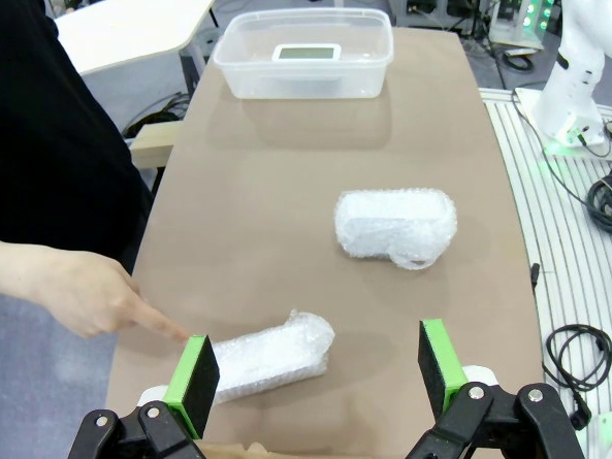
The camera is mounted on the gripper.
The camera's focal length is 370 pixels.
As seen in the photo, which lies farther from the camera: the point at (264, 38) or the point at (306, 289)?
point at (264, 38)

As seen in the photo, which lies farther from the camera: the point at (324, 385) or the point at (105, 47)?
point at (105, 47)

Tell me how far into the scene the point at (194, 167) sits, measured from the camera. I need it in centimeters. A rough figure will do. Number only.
64

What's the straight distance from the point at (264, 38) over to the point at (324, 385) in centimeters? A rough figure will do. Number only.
70

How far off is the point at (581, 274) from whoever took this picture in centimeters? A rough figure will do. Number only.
60

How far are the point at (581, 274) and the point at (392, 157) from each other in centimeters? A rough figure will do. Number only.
46

